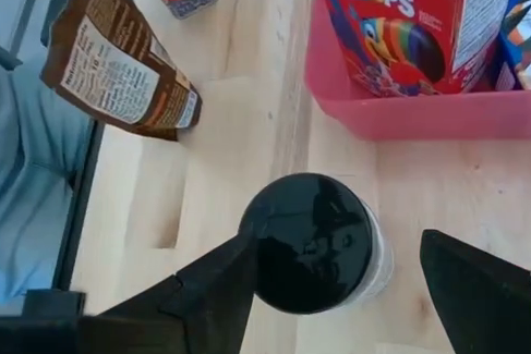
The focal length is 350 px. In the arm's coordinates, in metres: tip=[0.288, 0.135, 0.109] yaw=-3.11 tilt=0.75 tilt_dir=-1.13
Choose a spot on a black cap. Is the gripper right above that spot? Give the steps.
Black cap: pixel (308, 247)
Going straight down, the gripper lands at: (337, 244)
Gap right in the image ≈ -0.008 m
Gap up in the image ≈ -0.002 m
Image right, in the arm's axes = (cos(yaw), sin(yaw)) = (cos(-3.11), sin(-3.11)) = (-1.000, -0.032)
Image up, in the arm's axes = (-sin(yaw), cos(yaw)) = (0.032, -1.000)
Move = gap right × image right + gap up × image up = -0.008 × (-1.000, -0.032) + (-0.002) × (0.032, -1.000) = (0.008, 0.002) m
Target = tip + move = (0.288, 0.135) + (0.008, 0.002) = (0.296, 0.137) m
Distance to move = √(0.008² + 0.002²) = 0.008 m
Lined up (within 0.02 m)? 0.008 < 0.02, so yes
